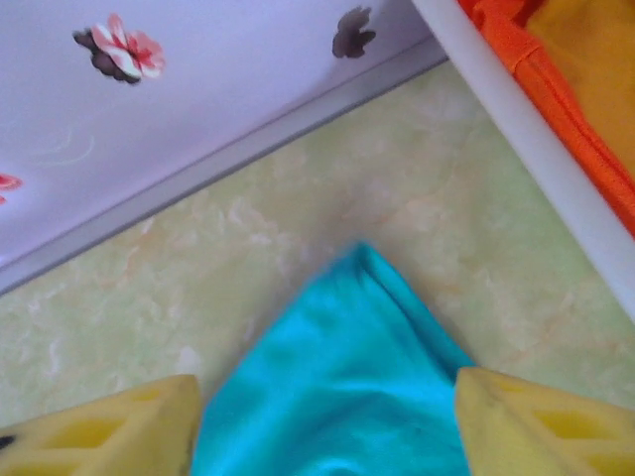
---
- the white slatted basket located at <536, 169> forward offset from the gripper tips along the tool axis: 2.3 inches
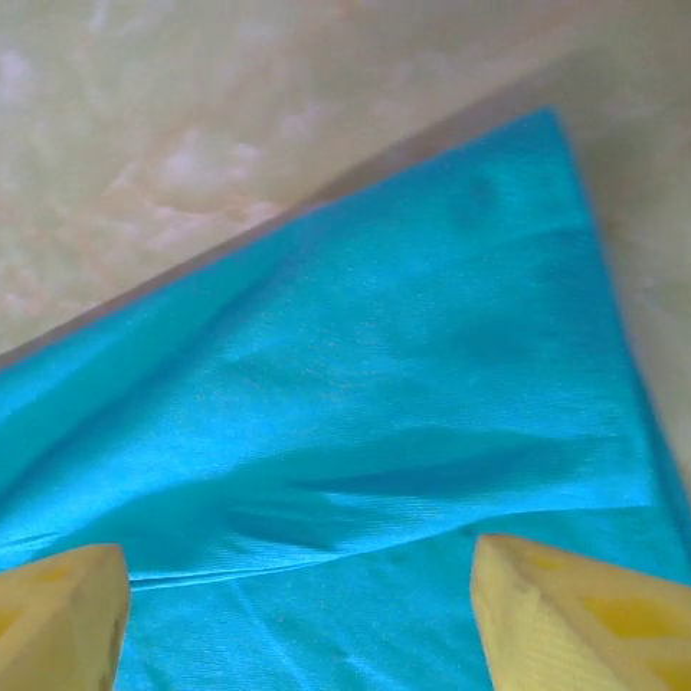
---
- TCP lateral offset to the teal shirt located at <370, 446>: Right: 1.0 inches
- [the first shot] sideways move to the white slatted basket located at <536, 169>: Right: 2.8 inches
